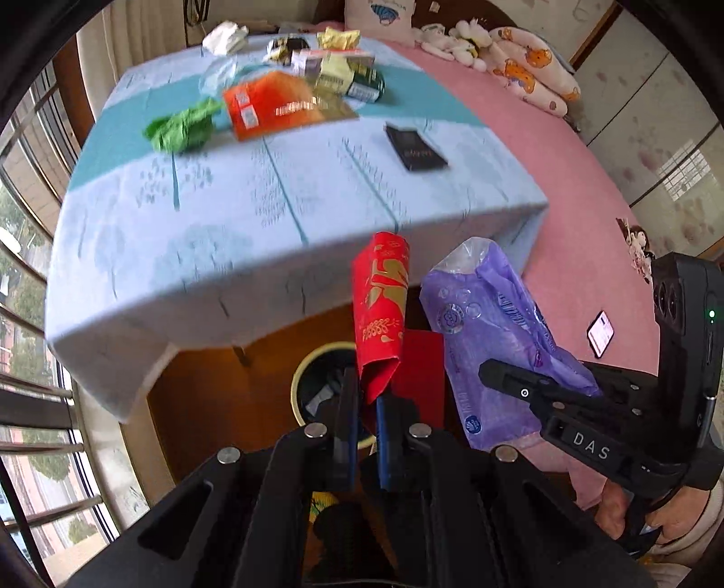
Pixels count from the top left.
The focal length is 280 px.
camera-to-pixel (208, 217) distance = 0.202 m
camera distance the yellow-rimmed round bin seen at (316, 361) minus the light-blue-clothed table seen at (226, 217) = 0.433 m
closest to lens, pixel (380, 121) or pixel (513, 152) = pixel (380, 121)
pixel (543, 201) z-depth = 0.348 m
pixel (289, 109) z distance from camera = 0.261 m
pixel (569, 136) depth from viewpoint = 1.112 m
